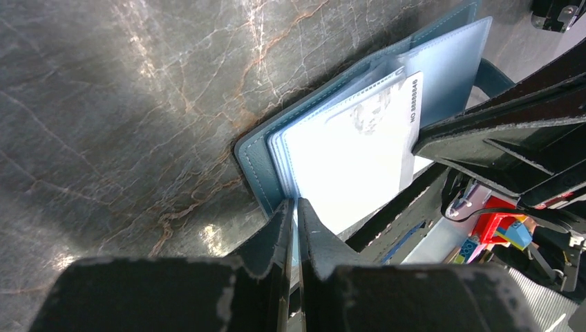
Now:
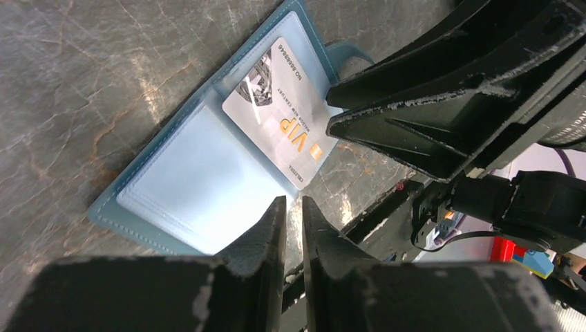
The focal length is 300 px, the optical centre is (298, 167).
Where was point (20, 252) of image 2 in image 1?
[152, 201]
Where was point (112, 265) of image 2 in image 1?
on the gripper
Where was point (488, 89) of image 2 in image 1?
out of view
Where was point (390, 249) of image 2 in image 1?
[422, 216]
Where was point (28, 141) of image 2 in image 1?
[184, 62]
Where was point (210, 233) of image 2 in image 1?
[320, 192]
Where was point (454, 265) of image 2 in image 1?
on the gripper
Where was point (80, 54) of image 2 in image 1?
out of view
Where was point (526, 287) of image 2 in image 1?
on the gripper
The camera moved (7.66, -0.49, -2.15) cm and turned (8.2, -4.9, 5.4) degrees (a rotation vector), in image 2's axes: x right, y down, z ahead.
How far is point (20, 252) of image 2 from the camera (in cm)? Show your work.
Match in image 1: (152, 201)
Lens distortion: small
Without the rotation = (152, 201) rotated by (-8.2, 4.9, -5.4) degrees = (185, 256)
Shift in x = 185 - 20 = 165 px
Pixels from centre = 185 - 298 = -113 px
Depth = (focal length * move right - pixels from centre * move ahead) / shift = (300 * 7.66 - (-113) * (-2.15)) / 165 = (2298 - 242.95) / 165 = 2055.05 / 165 = 12.5 cm
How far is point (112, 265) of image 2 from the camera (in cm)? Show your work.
Match in image 1: it moves with the camera, so can't triangulate
Estimated depth: about 3.3 cm
